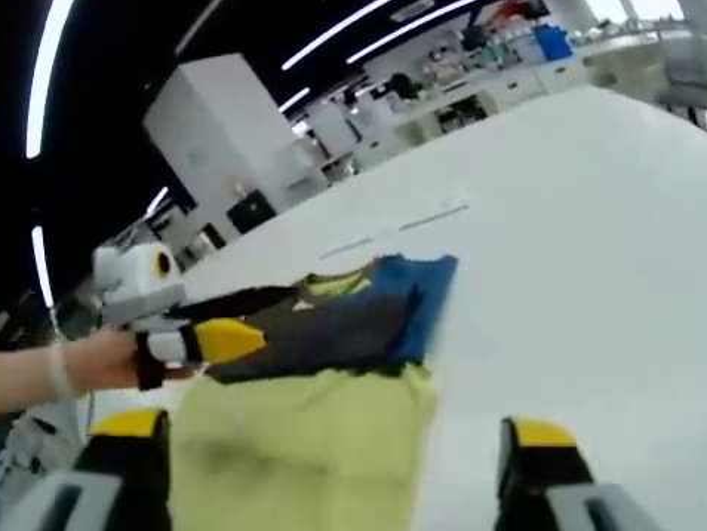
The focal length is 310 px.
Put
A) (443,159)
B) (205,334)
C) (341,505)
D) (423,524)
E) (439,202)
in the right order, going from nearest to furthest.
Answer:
1. (423,524)
2. (341,505)
3. (205,334)
4. (439,202)
5. (443,159)

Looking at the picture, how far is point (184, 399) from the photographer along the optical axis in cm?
37.8

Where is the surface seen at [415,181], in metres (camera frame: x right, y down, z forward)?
(0.140, -0.185, 0.667)

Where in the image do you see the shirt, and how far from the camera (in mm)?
(316, 395), 258 mm

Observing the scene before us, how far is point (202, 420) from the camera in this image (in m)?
0.311

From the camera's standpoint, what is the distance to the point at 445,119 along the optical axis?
3862 mm

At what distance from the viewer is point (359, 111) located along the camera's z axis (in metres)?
2.232

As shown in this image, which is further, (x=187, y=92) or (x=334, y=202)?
(x=187, y=92)

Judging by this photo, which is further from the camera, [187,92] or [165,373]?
[187,92]

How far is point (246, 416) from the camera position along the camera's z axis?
0.281 m

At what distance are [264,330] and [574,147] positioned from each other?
56.5 cm

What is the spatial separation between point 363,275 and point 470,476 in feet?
0.988

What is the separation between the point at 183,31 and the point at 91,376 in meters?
3.151

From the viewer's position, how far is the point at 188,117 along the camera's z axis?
97.97 inches

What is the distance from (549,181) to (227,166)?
2.863m

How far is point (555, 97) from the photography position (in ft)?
2.205

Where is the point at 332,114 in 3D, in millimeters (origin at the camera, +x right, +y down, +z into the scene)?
(-151, -1217, 2308)

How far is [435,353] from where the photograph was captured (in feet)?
0.795
